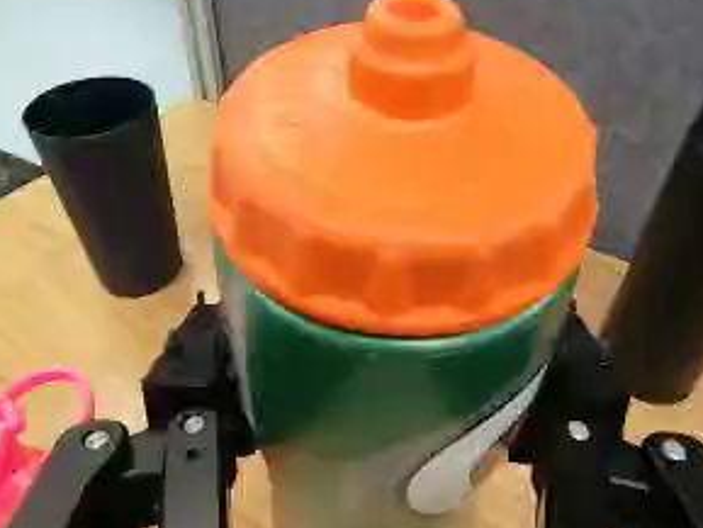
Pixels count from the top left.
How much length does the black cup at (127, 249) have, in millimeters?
180
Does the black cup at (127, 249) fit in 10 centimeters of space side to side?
yes
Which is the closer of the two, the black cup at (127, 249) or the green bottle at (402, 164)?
green bottle
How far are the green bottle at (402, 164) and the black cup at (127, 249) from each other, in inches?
17.3
